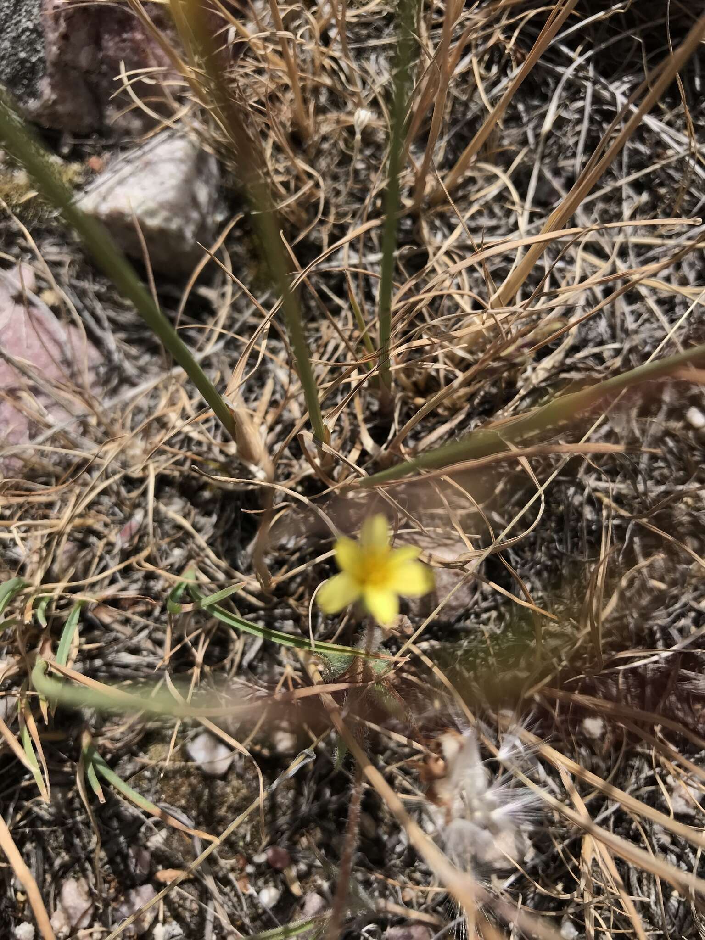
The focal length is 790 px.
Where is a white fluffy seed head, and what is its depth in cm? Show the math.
Pixel: (480, 802)
Endpoints: (462, 733), (497, 868)
Size in pixels = √((497 - 462)² + (868 - 733)²) = 139 px
Real size ≈ 3.0 cm
Depth = focal length · real size / size in pixels = 790 · 3.0 / 139 = 17.1 cm
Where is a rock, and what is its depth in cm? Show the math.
Pixel: (159, 200)
Endpoints: (153, 138), (166, 273)
Size in pixels = √((166 - 153)² + (273 - 138)²) = 136 px
Real size ≈ 3.5 cm
Depth = focal length · real size / size in pixels = 790 · 3.5 / 136 = 20.3 cm
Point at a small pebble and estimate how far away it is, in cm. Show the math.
Pixel: (72, 907)
Endpoints: (65, 934), (81, 878)
Size in pixels = √((81 - 65)² + (934 - 878)²) = 58 px
Real size ≈ 1.3 cm
Depth = focal length · real size / size in pixels = 790 · 1.3 / 58 = 17.7 cm
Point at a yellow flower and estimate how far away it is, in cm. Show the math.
Pixel: (374, 573)
Endpoints: (319, 591), (421, 562)
Size in pixels = √((421 - 319)² + (591 - 562)²) = 106 px
Real size ≈ 1.9 cm
Depth = focal length · real size / size in pixels = 790 · 1.9 / 106 = 14.2 cm
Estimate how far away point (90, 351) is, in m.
0.205
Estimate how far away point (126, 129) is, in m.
0.211
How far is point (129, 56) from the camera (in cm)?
20.7
